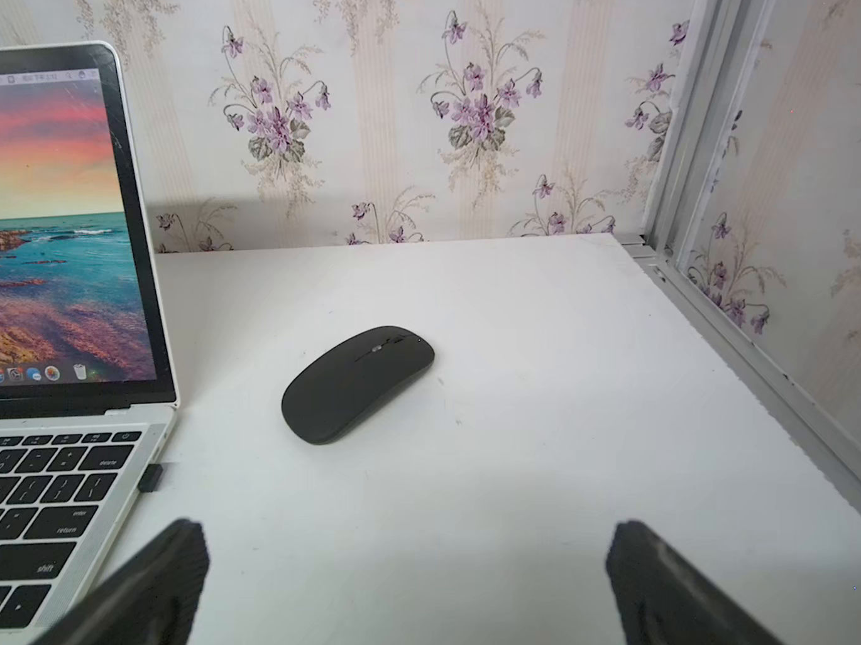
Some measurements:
> Estimate how far from the lens the mouse near x=354, y=378 is.
A. 13.4 cm
B. 28.4 cm
B
> Would the mouse near x=354, y=378 go between two walls 2.7 cm apart?
A. Yes
B. No
B
> Please, the length of the mouse near x=354, y=378?
A. 19.6 cm
B. 10.7 cm
B
